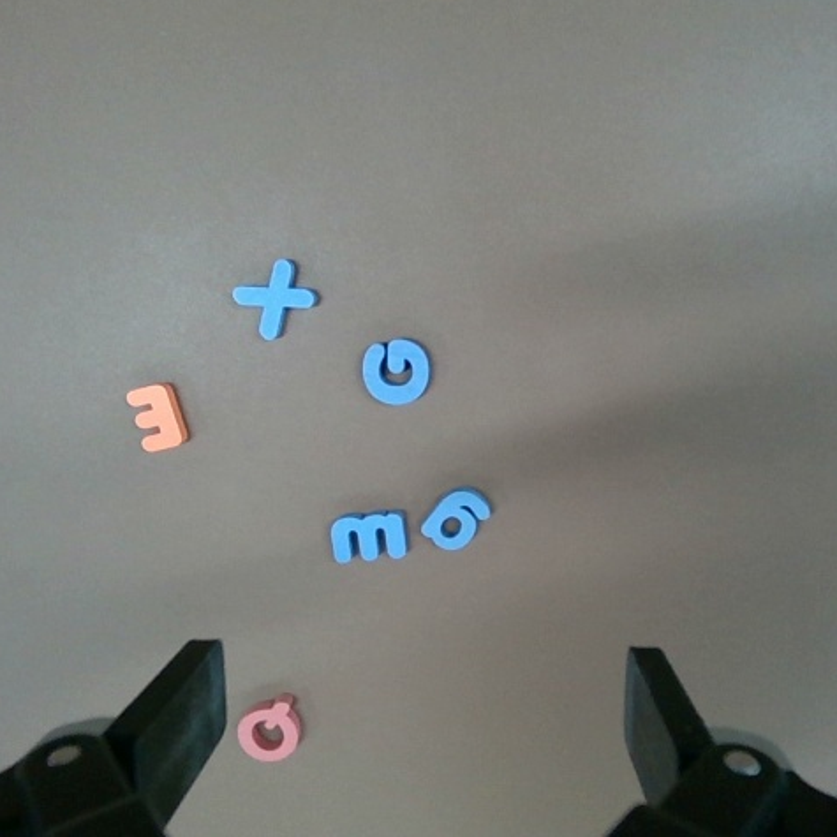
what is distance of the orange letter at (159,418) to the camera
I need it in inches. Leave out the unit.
13.1
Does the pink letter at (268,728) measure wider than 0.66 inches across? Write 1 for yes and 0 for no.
1
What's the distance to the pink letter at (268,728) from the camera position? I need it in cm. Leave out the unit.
36.7
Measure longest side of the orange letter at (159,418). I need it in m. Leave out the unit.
0.033
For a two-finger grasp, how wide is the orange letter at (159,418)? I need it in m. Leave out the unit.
0.024
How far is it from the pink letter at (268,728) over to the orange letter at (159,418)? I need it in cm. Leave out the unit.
17.7
